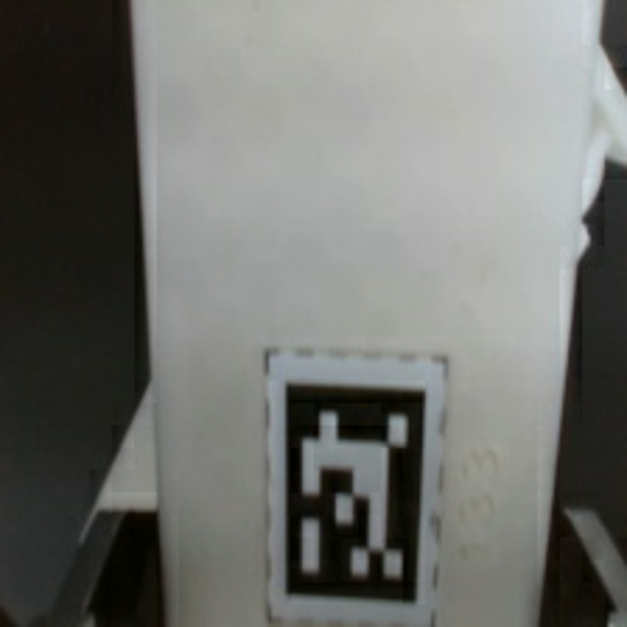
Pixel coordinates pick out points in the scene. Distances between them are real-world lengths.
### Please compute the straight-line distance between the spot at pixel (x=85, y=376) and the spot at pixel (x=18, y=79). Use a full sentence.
A string stretched from the spot at pixel (x=85, y=376) to the spot at pixel (x=18, y=79) would measure 9.3 cm.

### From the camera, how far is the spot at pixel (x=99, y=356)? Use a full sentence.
The camera sees the spot at pixel (x=99, y=356) at a depth of 24.7 cm.

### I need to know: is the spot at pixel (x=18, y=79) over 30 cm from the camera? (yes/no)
no

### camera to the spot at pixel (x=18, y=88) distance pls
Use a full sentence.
The depth of the spot at pixel (x=18, y=88) is 22.3 cm.

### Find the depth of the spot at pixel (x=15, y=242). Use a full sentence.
The spot at pixel (x=15, y=242) is at a depth of 23.8 cm.

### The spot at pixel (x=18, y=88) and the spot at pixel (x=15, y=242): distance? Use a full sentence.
From the spot at pixel (x=18, y=88) to the spot at pixel (x=15, y=242) it is 4.6 cm.

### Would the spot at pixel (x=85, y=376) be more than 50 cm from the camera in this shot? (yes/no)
no

